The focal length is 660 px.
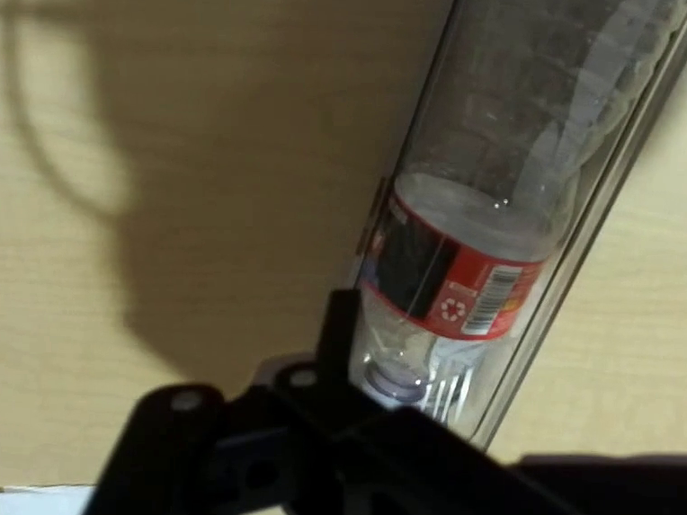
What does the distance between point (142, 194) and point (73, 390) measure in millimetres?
125

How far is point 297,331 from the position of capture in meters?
0.331

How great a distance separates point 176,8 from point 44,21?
56mm

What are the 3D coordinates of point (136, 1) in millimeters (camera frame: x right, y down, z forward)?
(-82, -103, 275)

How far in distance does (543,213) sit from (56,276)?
0.240 m

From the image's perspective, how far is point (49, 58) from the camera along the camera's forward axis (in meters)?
0.292

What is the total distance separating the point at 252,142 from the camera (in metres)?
0.293

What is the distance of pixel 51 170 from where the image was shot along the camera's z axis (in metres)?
0.314

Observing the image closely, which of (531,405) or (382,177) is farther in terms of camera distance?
(531,405)

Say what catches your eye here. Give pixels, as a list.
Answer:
- clear plastic bottle [489, 211]
- long clear container [646, 118]

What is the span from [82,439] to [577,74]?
32.4 cm

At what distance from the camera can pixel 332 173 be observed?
0.293 meters

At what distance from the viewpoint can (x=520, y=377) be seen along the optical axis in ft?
1.017

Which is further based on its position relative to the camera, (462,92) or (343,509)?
(462,92)

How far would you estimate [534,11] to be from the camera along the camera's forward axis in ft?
0.637

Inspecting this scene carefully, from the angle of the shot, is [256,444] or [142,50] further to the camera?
[142,50]

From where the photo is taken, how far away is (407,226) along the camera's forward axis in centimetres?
22.4

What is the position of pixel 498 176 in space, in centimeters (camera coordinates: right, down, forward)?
(5.1, -2.7, 21.1)
